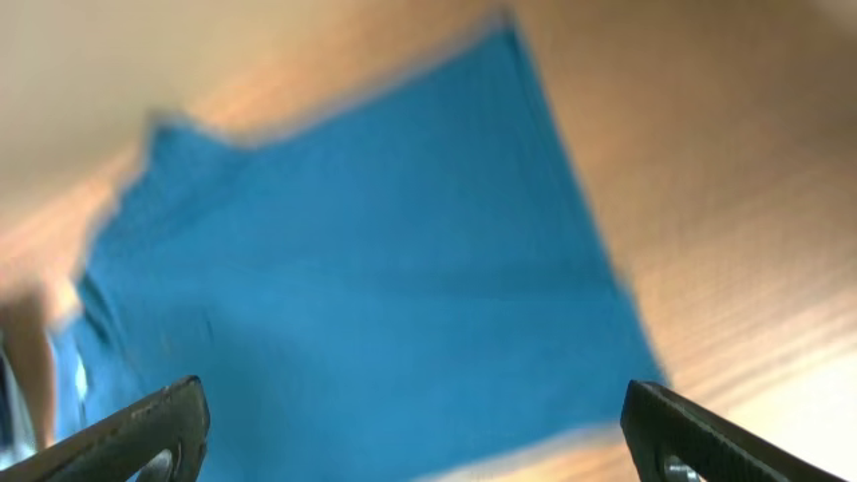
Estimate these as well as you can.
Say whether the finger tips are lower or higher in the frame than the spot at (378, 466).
Higher.
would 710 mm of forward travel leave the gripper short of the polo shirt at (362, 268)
No.
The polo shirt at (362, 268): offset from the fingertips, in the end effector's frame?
79 mm left, 183 mm down, 400 mm forward.
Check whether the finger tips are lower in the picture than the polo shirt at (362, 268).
Yes.
